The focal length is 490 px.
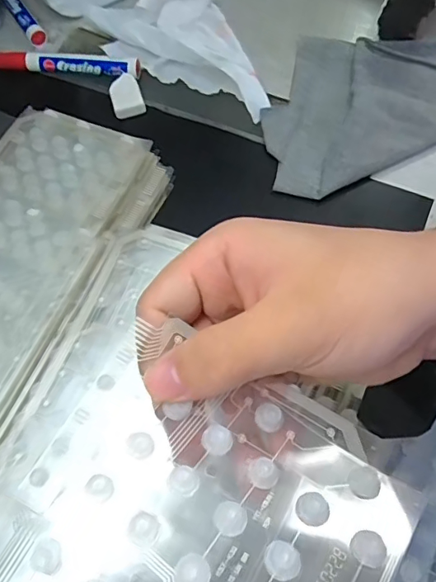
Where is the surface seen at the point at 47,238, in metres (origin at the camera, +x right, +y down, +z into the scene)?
(-0.114, -0.035, 0.322)

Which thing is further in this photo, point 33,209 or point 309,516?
point 33,209

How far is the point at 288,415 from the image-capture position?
180 millimetres

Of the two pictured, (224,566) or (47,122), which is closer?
(224,566)

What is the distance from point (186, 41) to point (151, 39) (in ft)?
0.122

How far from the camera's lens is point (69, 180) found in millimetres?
340

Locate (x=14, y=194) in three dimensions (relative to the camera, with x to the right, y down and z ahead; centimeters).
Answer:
(-14.3, -6.8, 33.8)

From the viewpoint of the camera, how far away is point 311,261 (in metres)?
0.170

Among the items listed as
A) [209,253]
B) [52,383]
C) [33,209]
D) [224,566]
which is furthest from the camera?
[33,209]

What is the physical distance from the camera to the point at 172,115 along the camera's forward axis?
0.411 metres

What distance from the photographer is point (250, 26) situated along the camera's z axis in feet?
1.476

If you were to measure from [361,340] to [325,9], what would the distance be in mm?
414

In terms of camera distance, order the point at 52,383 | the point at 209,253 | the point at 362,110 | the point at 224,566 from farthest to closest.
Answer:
the point at 362,110, the point at 52,383, the point at 209,253, the point at 224,566

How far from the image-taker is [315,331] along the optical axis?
15.6cm

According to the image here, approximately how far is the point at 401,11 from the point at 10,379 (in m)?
0.414

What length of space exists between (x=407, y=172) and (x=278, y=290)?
0.258 meters

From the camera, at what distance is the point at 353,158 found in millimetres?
366

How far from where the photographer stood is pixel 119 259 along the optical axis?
0.323 m

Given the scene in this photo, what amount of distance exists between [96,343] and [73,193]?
0.109m

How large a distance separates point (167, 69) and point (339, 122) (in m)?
0.158

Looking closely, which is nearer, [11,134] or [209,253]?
[209,253]

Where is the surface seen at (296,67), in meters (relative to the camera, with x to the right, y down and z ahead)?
(0.069, -0.198, 0.430)

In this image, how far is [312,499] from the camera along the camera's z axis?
156 mm
